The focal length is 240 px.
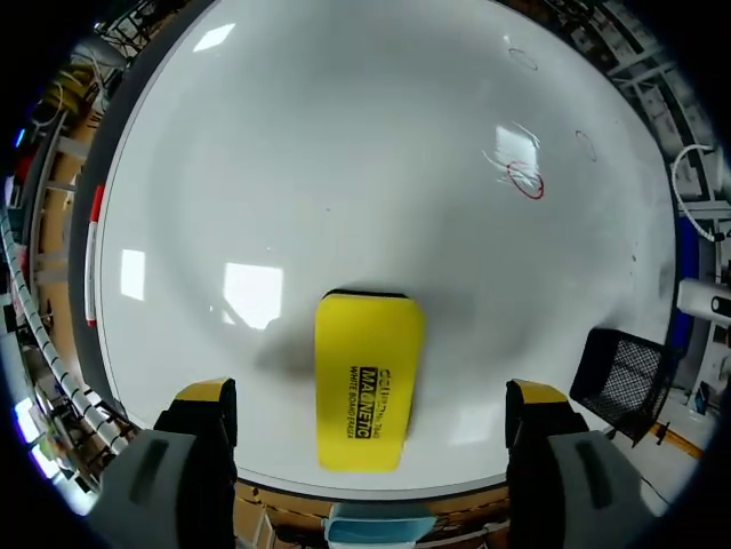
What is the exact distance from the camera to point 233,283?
0.407ft

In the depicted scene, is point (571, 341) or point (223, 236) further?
point (571, 341)

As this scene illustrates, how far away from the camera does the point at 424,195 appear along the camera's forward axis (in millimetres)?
128

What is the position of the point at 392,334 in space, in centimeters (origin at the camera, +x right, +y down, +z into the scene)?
(0.9, 2.4, 10.6)

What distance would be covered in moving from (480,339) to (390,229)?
87 mm

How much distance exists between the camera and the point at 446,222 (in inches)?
5.12

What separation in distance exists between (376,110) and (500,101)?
0.10 m

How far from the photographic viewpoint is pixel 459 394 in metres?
0.14

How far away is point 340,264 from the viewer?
0.419ft

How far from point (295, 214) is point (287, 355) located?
0.08 metres

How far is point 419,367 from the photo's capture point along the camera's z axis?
0.14 metres

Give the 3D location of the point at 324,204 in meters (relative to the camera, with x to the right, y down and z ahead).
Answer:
(-0.025, -0.041, 0.125)

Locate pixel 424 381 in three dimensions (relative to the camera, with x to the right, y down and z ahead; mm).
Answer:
(33, 62, 137)

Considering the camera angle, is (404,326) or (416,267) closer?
(404,326)

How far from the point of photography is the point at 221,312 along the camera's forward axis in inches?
4.92

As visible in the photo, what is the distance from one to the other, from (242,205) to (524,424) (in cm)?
16.7

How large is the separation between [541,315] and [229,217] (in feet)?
0.71

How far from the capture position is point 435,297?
133 mm

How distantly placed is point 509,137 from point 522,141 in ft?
0.04

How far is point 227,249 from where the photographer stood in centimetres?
12.2

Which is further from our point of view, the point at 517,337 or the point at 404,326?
the point at 517,337
